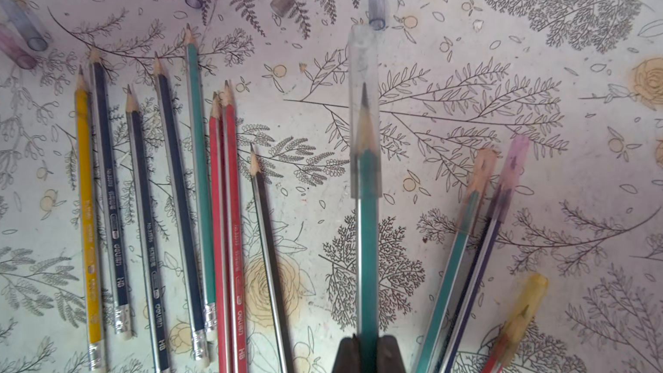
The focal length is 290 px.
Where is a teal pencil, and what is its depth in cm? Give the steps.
Position in the image: (194, 82)
Edge pixels: (191, 31), (212, 340)
Size in the image = √((212 − 191)² + (340 − 31)²) = 310 px
Real size ≈ 18.2 cm
Depth = focal length × real size ÷ size in the image = 290 × 18.2 ÷ 310 = 17.0 cm
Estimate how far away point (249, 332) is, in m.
0.17
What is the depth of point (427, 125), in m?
0.18
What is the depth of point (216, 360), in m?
0.17
